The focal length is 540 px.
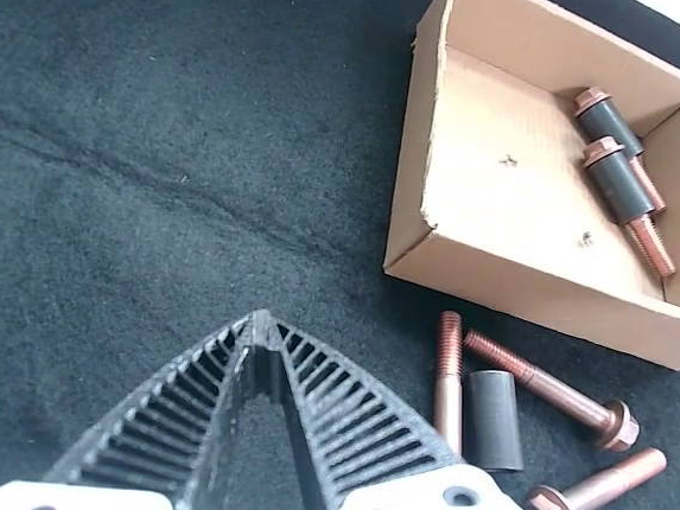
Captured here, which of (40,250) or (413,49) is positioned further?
(413,49)

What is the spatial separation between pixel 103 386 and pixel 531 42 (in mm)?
270

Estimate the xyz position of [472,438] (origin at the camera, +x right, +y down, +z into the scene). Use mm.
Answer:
(52, 72, 215)

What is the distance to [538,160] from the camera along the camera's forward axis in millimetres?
304

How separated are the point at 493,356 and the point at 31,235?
19.1 centimetres

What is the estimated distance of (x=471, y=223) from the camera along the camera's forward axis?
0.872 ft

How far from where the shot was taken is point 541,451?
0.762ft

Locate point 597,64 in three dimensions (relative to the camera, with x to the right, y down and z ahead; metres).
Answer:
(0.140, -0.103, 0.301)

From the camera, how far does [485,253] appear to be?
205mm

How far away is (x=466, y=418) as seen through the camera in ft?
0.726

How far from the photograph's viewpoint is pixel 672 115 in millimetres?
318

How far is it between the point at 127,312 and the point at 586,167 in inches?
10.03

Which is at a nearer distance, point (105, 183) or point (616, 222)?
point (105, 183)

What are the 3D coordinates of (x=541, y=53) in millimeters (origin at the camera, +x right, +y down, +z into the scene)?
(111, -111, 304)

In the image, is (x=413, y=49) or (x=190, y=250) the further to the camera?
(x=413, y=49)

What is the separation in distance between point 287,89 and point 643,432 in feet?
0.773

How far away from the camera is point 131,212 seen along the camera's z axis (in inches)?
8.41

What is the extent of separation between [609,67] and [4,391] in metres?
0.321

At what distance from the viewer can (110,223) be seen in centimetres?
21.0

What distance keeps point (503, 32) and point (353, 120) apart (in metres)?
0.095

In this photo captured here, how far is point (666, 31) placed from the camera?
417 millimetres
